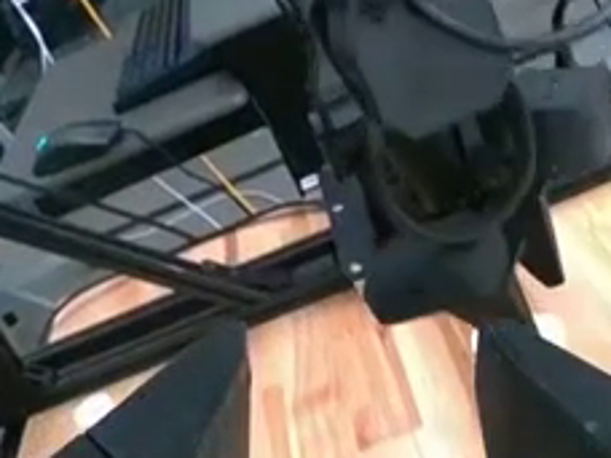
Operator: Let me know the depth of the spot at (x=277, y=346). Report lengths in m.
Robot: 0.688 m
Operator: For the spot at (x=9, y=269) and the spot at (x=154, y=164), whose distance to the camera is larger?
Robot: the spot at (x=154, y=164)
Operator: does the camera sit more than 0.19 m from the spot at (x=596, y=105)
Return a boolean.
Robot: true
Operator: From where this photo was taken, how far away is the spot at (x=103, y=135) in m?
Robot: 1.068 m
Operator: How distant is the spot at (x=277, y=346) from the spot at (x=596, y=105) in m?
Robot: 0.364 m
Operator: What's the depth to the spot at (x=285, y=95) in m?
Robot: 1.031 m
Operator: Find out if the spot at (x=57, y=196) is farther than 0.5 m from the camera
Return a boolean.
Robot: true
